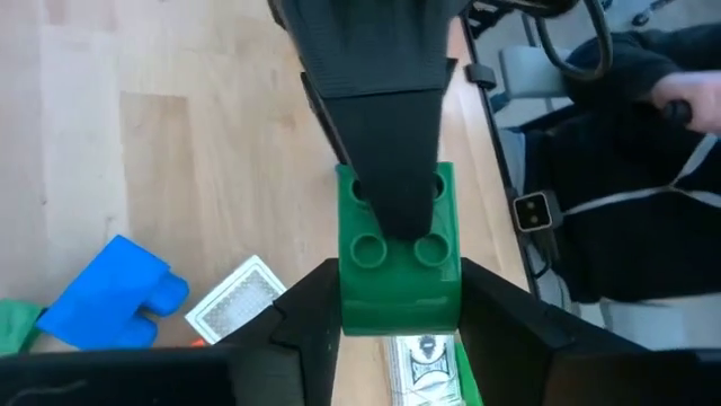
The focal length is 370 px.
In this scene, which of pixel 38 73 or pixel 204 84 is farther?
pixel 204 84

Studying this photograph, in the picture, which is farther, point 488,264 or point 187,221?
point 488,264

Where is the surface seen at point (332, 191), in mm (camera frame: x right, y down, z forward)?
(-30, -15, 356)

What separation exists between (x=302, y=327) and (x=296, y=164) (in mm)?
289

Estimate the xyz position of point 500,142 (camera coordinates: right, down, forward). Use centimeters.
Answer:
(19.3, -9.0, 51.2)

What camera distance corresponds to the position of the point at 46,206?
0.240m

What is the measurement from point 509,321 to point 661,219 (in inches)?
28.50

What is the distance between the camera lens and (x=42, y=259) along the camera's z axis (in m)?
0.232

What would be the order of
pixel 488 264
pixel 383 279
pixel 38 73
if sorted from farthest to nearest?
pixel 488 264
pixel 38 73
pixel 383 279

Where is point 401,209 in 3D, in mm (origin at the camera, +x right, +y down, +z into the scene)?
(9, 1, 88)

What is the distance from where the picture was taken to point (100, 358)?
0.035 m

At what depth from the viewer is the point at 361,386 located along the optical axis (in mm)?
325

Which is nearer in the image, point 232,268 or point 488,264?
point 232,268

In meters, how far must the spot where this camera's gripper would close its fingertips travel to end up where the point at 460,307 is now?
0.024

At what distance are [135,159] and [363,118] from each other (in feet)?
0.836

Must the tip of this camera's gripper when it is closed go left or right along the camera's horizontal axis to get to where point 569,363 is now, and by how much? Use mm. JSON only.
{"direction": "right", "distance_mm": 21}

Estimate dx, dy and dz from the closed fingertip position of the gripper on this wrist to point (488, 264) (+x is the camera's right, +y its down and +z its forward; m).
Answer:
(0.143, 0.052, 0.336)

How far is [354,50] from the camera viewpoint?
84 mm

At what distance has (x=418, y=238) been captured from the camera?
0.090 metres

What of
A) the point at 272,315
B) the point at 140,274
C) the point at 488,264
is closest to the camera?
the point at 272,315

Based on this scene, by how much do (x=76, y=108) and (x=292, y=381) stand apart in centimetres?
30.0

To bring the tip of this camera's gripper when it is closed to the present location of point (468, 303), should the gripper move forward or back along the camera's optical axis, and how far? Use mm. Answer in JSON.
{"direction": "back", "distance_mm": 19}

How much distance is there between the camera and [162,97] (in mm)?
294

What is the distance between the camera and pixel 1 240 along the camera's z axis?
0.225m

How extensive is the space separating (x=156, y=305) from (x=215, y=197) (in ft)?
0.309

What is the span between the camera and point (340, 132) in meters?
0.086

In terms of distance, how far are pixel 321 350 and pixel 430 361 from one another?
305 millimetres
